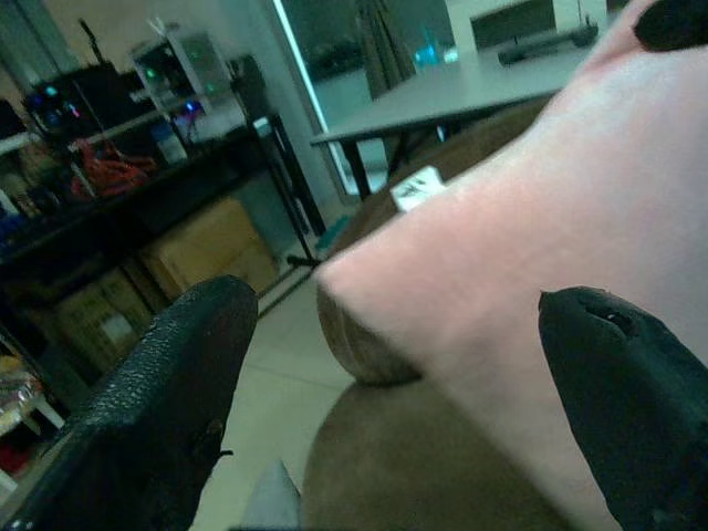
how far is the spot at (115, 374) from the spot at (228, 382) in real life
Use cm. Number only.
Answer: 2.4
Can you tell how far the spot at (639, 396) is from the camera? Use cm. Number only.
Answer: 6.9
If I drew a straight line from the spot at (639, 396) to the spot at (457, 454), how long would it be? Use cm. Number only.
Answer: 55.8
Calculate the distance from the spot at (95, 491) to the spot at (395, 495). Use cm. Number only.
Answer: 56.1
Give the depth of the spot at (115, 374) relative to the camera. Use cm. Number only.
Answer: 6.4
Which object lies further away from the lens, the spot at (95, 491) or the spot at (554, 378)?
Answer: spot at (554, 378)
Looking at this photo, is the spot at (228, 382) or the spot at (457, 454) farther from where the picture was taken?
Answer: spot at (457, 454)
